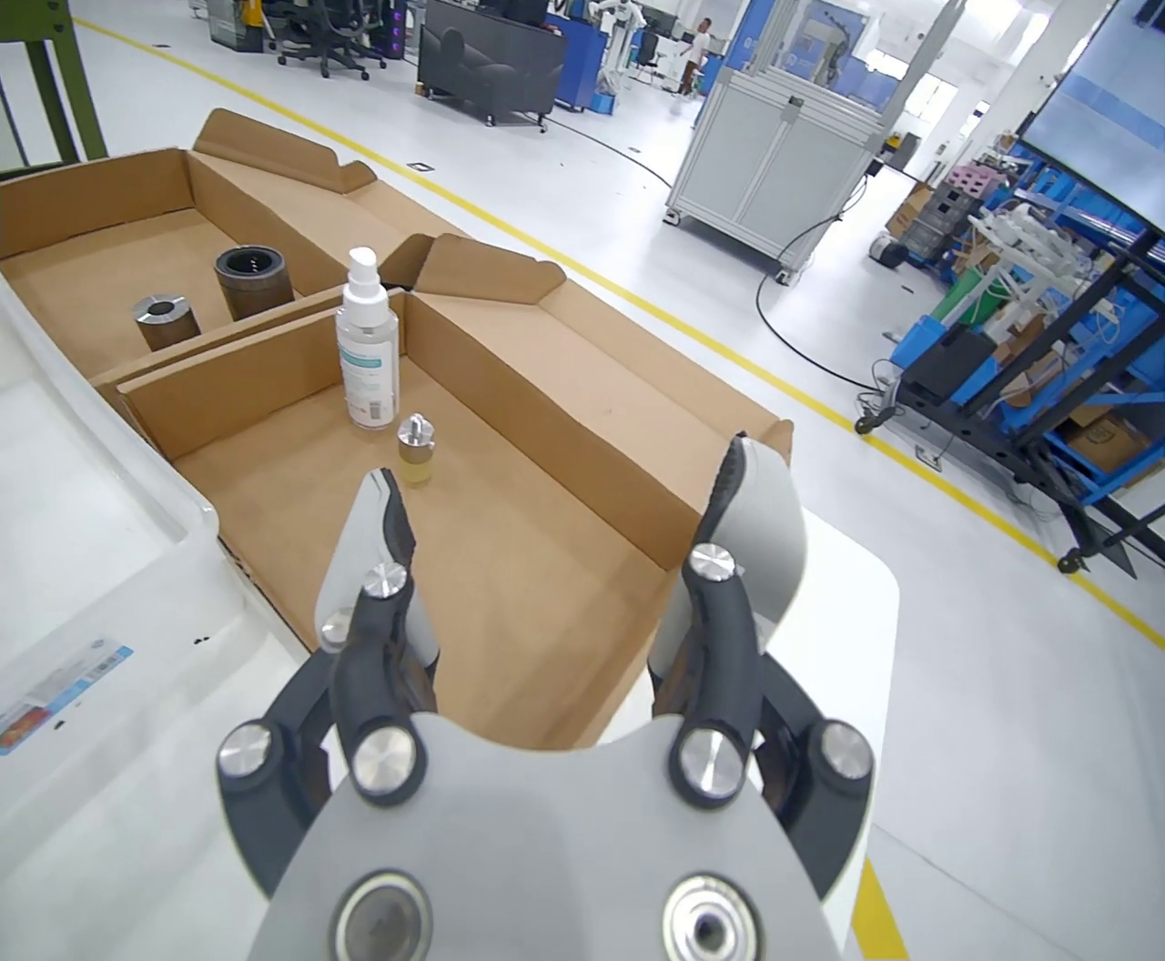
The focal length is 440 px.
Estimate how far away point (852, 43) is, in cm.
207.1
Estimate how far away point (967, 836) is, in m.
0.835
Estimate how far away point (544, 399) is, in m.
0.342
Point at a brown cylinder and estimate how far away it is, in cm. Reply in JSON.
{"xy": [252, 275], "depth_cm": 33.2}
